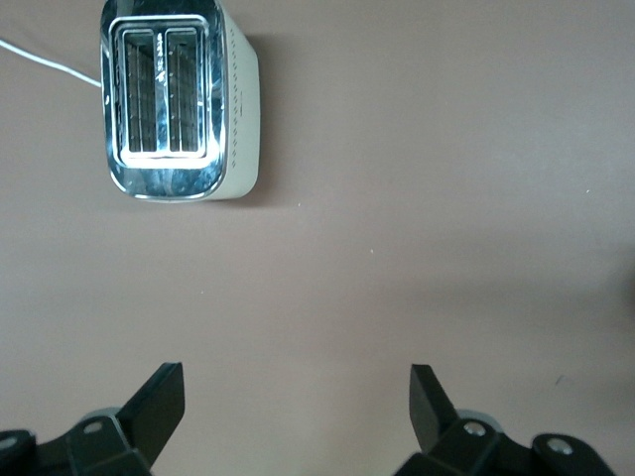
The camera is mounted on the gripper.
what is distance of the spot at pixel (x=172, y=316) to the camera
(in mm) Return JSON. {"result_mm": 660}
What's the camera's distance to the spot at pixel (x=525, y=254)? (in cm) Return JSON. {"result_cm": 59.4}
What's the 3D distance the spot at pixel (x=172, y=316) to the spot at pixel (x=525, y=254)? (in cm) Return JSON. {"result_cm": 58.8}
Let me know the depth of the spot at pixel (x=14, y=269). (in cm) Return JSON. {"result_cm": 67.8}
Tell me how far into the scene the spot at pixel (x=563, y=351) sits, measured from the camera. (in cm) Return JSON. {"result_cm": 60.5}
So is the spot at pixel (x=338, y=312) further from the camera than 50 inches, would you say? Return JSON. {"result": false}
